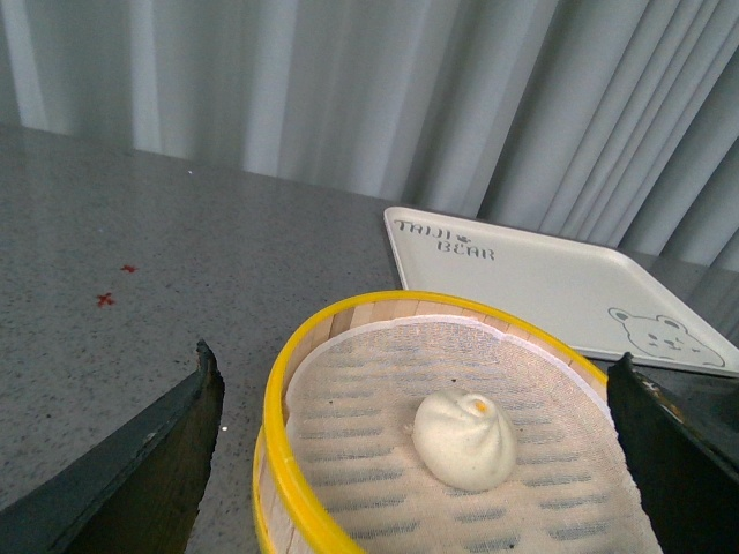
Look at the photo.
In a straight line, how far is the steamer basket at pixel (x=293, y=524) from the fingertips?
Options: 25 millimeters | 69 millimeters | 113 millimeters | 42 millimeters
113 millimeters

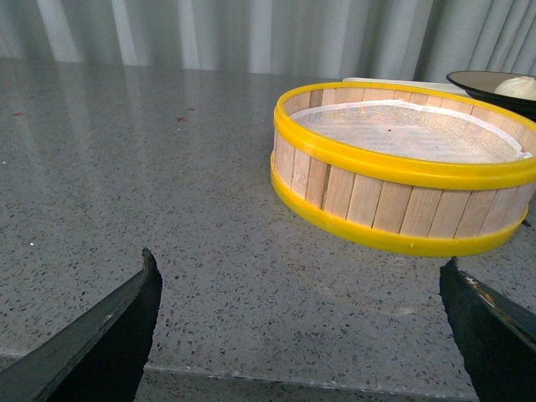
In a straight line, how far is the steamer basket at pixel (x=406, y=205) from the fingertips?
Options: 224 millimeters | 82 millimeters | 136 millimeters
136 millimeters

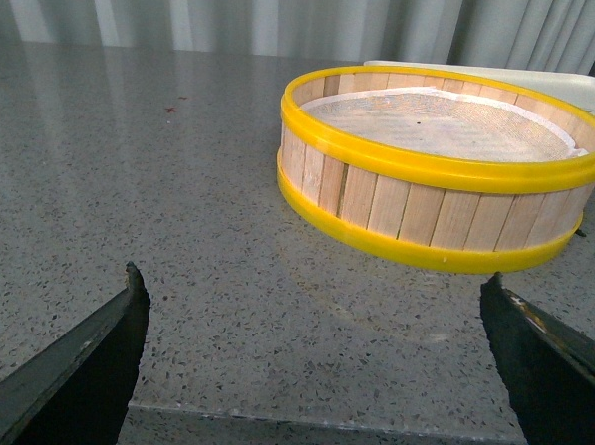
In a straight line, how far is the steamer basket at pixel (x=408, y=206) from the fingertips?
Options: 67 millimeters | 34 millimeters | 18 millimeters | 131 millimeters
131 millimeters

